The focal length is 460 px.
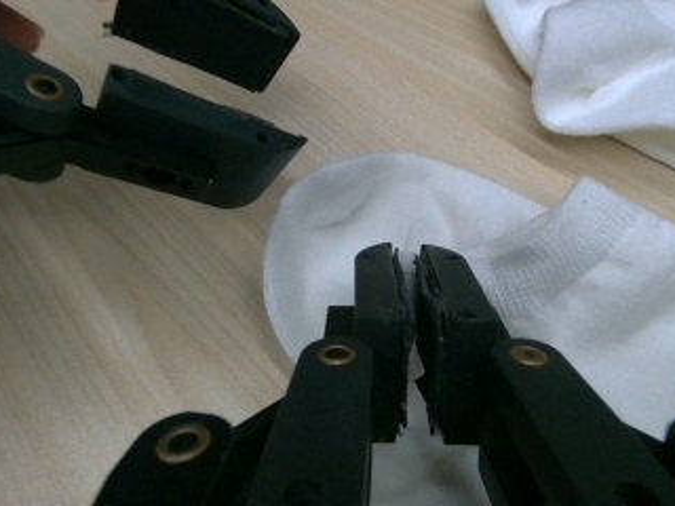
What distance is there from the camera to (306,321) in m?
0.104

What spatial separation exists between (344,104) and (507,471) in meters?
0.127

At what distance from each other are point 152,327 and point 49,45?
5.29 inches

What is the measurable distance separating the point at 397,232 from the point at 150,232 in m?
0.078

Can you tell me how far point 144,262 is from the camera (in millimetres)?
138

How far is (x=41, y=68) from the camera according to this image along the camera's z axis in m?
0.074

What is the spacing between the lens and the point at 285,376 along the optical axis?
0.118 m

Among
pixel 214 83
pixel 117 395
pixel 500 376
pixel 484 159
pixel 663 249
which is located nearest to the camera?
pixel 500 376

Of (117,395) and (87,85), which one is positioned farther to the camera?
(87,85)

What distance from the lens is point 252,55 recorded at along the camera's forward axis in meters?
0.122

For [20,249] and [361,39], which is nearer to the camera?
[20,249]

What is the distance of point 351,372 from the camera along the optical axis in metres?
0.063

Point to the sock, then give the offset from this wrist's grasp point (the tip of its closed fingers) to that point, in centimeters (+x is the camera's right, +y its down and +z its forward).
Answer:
(595, 296), offset (4.2, 0.3, -1.2)

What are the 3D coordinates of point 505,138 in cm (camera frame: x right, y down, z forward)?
(5.4, -3.7, 14.5)

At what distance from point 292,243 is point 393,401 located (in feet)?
0.173

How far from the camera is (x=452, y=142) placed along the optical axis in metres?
0.146

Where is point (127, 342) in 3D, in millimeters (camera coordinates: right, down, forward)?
(-56, 24, 127)

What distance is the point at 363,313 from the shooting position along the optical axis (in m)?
0.074
